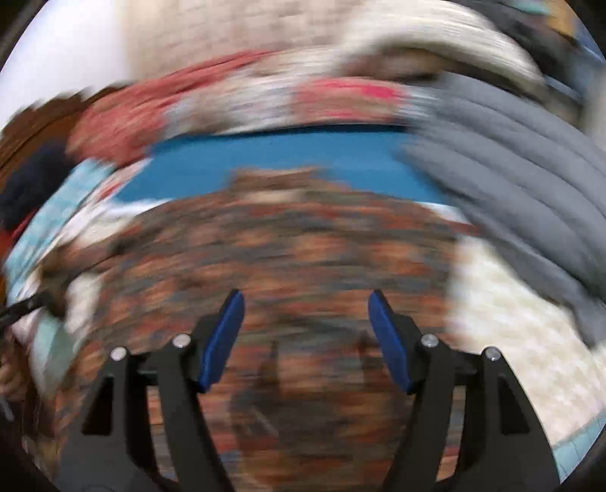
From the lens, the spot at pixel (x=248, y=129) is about 57.2 cm away.
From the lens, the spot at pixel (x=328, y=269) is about 23.1 cm away.
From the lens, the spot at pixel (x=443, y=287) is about 20.4 cm away.
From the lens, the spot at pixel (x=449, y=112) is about 30.6 cm away.
